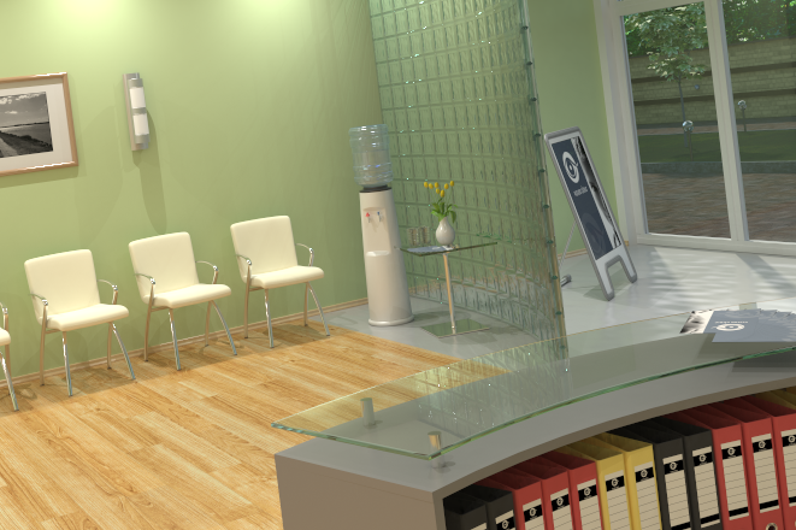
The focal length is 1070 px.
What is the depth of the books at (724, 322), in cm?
236.6
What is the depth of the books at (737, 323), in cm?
235.6
